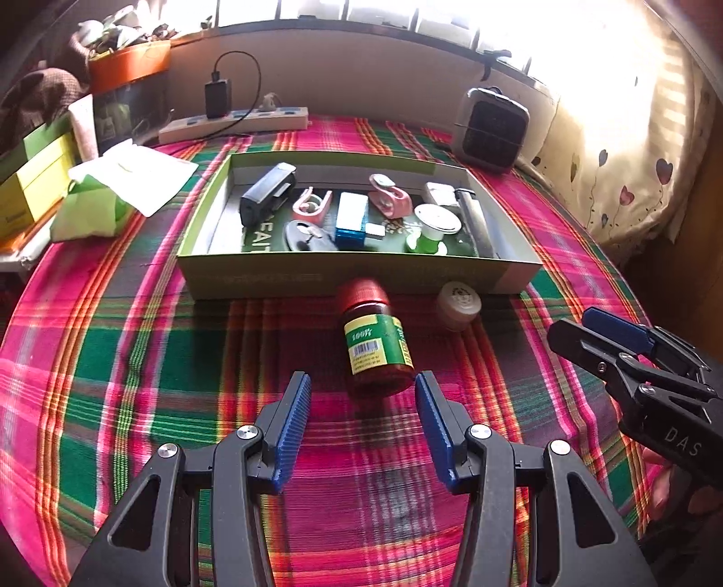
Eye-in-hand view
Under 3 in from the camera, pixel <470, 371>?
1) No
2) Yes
1
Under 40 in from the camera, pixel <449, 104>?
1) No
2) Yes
2
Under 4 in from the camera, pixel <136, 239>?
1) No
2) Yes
1
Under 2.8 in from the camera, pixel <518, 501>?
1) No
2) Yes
1
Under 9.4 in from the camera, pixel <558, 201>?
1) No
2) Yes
1
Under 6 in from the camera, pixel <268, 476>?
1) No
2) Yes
2
